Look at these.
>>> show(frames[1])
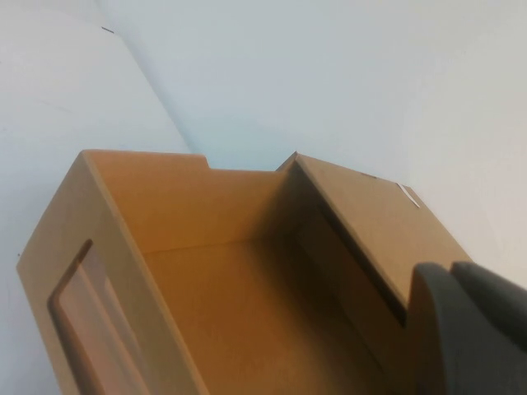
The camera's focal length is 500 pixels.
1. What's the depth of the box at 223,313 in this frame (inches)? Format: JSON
{"answer_in": 17.7}
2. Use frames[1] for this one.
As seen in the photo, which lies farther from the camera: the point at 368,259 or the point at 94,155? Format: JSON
{"answer": "point at 368,259"}
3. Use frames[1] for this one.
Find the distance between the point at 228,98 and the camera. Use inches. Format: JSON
{"answer_in": 33.0}
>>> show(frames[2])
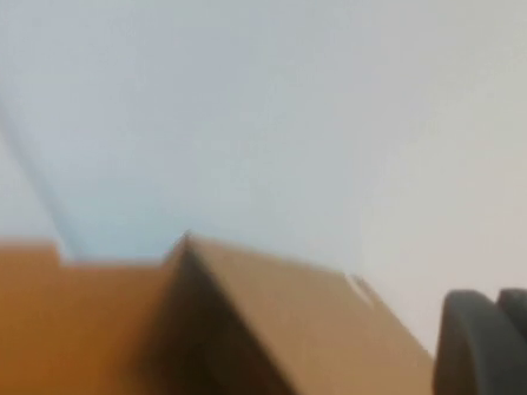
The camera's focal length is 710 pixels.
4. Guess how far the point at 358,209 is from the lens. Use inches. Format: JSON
{"answer_in": 28.1}
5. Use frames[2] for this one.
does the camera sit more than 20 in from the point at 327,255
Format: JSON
{"answer": true}
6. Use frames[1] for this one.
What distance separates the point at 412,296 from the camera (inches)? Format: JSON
{"answer_in": 4.7}
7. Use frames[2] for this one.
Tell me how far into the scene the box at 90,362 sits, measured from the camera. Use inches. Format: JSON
{"answer_in": 19.3}
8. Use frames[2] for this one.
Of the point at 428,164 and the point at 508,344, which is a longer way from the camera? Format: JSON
{"answer": "point at 428,164"}
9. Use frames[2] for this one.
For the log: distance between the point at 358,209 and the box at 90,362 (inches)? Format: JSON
{"answer_in": 12.8}
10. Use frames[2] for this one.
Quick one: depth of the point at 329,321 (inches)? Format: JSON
{"answer_in": 21.9}
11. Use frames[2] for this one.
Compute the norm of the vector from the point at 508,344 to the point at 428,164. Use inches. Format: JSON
{"answer_in": 23.5}
